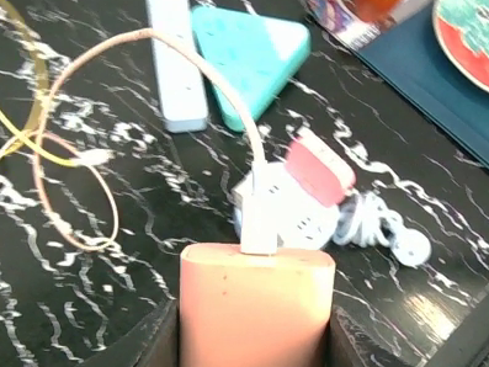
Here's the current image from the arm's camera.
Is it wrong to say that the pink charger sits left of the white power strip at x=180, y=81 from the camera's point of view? yes
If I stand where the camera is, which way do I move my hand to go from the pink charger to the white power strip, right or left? left
